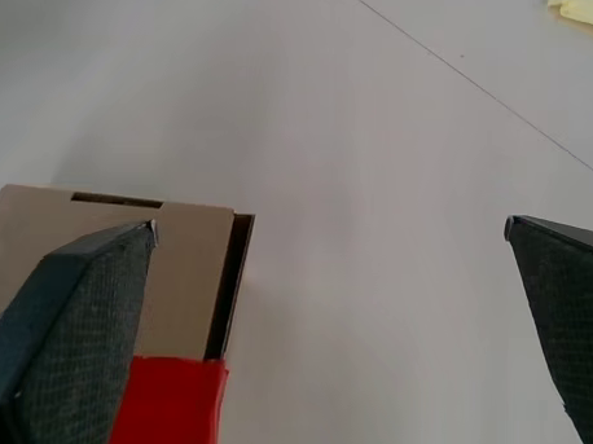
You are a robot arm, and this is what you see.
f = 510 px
the spot at pixel column 152, row 236 distance from viewpoint:
10.9 centimetres
3D dist the spot at pixel column 200, row 306 to the spot at pixel column 354, row 203:
12.5 centimetres
measured depth of the spot at pixel column 78, row 383:
7.0 centimetres
the spot at pixel column 575, row 381 vs the spot at pixel column 200, row 306 nearer camera:
the spot at pixel column 575, row 381
more distant: the spot at pixel column 354, row 203 or the spot at pixel column 105, row 333:
the spot at pixel column 354, row 203
spatial distance the spot at pixel column 578, row 351 to the spot at pixel column 105, row 333:
7.3 centimetres
distance from the spot at pixel column 152, row 236 to the spot at pixel column 575, row 381:
8.3 centimetres
depth to the spot at pixel column 578, row 351:
7.8 centimetres
